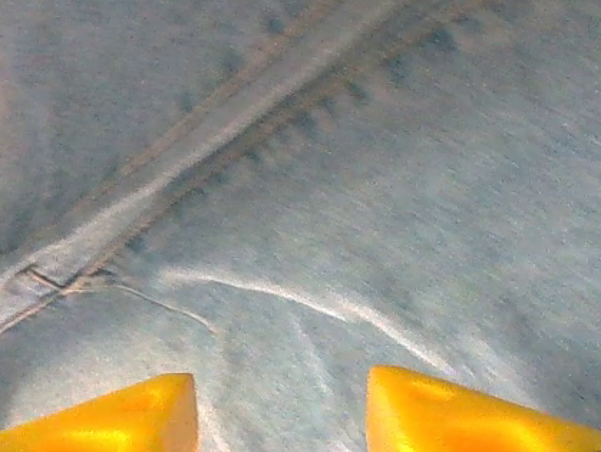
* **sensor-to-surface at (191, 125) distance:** 8.3 inches
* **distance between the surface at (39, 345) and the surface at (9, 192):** 3.5 inches
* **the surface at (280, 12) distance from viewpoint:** 7.0 inches
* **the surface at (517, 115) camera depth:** 6.1 inches
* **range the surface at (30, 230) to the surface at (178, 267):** 3.9 inches
